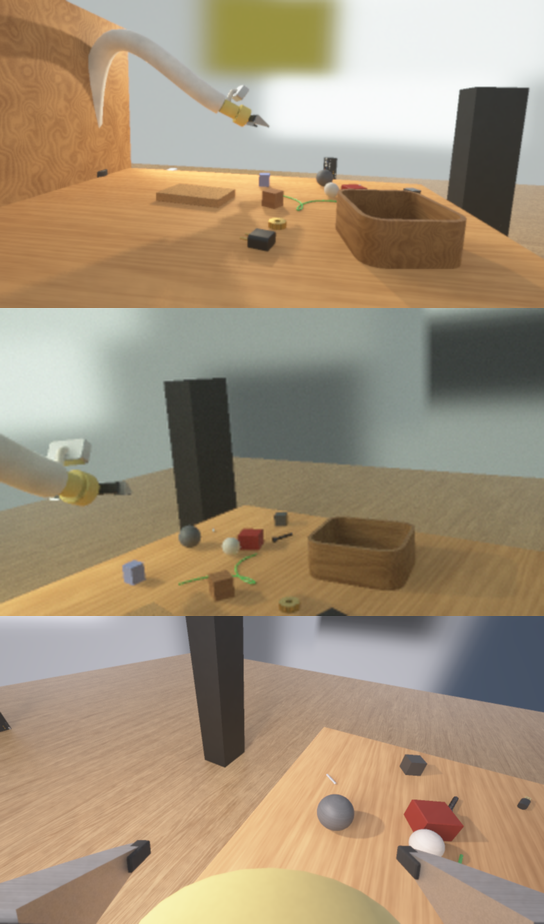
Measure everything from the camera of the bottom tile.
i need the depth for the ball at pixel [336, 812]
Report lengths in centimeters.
Around 31.0 cm.
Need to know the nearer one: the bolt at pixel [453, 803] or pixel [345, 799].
Looks like pixel [345, 799].
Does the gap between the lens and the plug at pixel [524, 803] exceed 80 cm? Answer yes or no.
no
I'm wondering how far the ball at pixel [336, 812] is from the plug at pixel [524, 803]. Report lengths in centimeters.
roughly 36.5 cm
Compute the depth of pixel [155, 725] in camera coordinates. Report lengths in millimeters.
It's roughly 2289 mm from the lens.
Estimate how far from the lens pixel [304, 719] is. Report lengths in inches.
I'd say 103.1 in.
